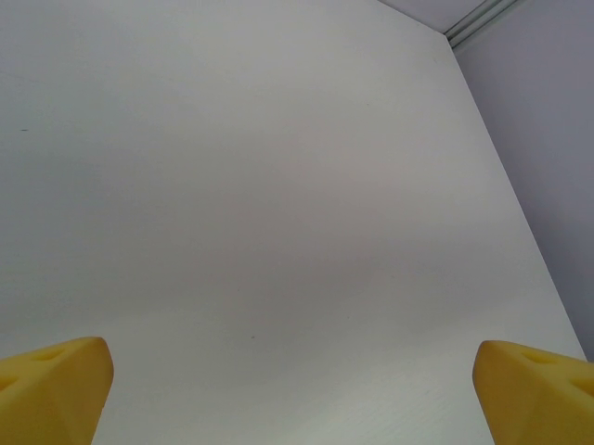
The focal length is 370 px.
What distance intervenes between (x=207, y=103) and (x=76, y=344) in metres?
0.23

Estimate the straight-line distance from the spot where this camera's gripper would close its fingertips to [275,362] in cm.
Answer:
15.7

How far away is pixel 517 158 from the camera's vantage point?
68.3 cm

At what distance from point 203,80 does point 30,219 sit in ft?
0.53

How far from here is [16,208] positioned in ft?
0.59

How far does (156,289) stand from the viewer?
207 mm

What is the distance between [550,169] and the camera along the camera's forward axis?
25.28 inches

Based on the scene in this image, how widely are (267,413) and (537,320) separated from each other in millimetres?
465

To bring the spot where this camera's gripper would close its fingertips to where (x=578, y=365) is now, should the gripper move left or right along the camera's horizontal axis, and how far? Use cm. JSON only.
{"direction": "right", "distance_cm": 5.8}

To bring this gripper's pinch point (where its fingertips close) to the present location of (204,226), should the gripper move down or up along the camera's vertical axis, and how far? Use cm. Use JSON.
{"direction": "up", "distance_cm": 3.2}

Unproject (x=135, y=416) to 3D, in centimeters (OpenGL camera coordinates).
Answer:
(-7.9, -9.7, -18.0)

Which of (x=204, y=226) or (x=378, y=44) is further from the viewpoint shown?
(x=378, y=44)

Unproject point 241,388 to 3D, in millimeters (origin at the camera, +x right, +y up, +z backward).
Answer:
(-31, -100, -218)

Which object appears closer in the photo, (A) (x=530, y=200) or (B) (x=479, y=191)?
(B) (x=479, y=191)

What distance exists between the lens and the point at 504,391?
0.271ft

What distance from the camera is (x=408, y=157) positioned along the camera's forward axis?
1.439ft

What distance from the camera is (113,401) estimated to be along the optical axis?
6.96 inches

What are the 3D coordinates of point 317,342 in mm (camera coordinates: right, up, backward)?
(18, -88, -265)

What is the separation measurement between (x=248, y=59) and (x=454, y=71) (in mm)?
477

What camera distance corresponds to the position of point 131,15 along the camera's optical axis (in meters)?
0.26

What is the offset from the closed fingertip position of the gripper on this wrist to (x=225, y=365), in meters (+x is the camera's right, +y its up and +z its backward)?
(-0.043, -0.051, -0.124)

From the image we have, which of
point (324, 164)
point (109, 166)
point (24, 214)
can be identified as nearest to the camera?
point (24, 214)

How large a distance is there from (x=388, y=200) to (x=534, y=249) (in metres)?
0.38

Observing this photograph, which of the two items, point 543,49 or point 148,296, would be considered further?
point 543,49

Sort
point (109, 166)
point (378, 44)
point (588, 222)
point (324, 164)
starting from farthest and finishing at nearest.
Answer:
1. point (588, 222)
2. point (378, 44)
3. point (324, 164)
4. point (109, 166)

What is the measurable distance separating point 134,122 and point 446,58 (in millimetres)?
601

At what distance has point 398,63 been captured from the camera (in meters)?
0.51
